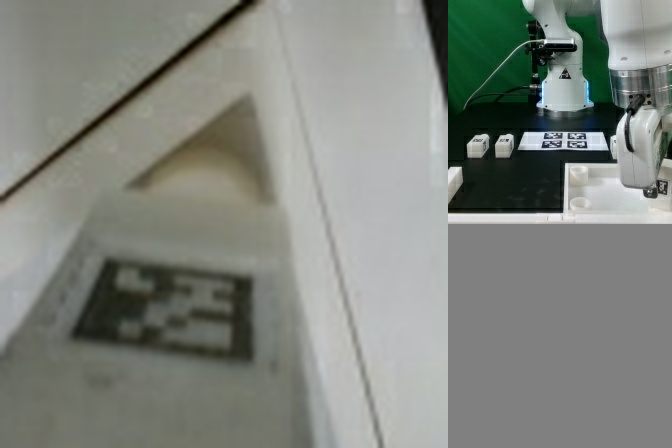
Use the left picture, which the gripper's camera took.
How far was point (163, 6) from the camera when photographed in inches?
4.27

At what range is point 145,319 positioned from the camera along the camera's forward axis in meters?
0.068

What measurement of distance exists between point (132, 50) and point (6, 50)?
0.84 inches

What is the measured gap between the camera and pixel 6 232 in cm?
11.5

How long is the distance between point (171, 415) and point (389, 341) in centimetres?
6.0

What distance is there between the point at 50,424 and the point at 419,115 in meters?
0.070

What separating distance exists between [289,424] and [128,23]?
5.8 centimetres

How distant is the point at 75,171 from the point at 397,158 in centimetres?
5.1

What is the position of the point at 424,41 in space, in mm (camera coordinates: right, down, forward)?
(30, -15, 107)

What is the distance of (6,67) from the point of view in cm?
11.1

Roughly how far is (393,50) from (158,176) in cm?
3.9

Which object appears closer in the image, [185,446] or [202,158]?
[185,446]

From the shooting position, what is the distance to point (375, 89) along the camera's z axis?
10.8cm

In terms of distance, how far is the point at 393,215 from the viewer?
0.110m

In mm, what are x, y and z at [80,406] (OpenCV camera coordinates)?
(-13, 9, 61)

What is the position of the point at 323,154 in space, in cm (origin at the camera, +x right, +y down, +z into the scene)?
(1.6, -0.6, 11.0)

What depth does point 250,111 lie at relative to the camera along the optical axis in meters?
0.115

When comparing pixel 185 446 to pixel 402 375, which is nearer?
pixel 185 446

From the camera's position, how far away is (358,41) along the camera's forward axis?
0.352 feet

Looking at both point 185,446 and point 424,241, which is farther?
point 424,241

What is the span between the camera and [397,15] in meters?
0.106
